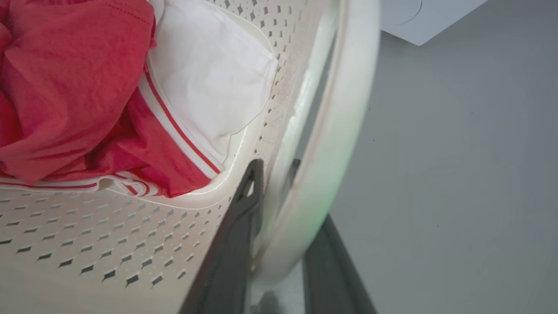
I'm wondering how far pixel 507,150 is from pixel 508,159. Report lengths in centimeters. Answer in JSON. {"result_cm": 1.7}
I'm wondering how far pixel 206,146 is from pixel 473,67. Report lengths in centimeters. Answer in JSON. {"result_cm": 50.2}
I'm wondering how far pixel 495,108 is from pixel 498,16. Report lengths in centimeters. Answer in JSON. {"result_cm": 18.0}
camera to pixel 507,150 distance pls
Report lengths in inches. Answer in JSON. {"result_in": 17.2}
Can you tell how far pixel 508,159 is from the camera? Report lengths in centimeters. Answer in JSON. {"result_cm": 43.6}
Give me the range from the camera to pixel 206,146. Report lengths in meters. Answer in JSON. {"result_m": 0.234}
